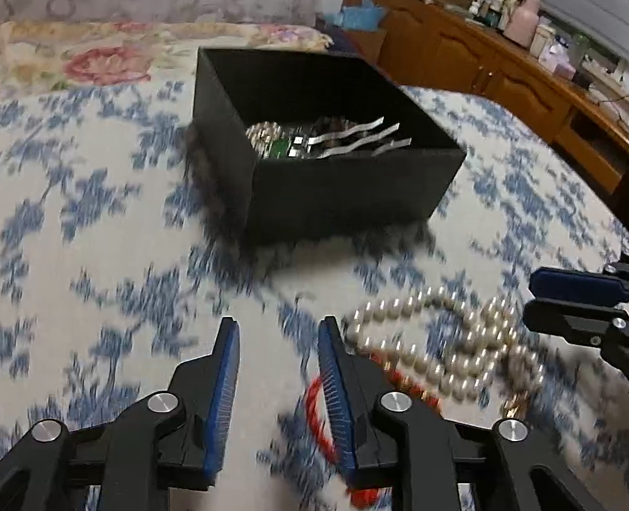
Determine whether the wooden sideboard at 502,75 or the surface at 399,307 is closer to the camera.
The surface at 399,307.
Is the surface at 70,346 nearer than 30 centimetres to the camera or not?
Yes.
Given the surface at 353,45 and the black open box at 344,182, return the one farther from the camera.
The surface at 353,45.
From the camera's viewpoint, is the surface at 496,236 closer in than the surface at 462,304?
No.
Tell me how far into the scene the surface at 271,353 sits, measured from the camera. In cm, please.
16.1 centimetres.
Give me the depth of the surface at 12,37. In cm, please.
77.6 centimetres.
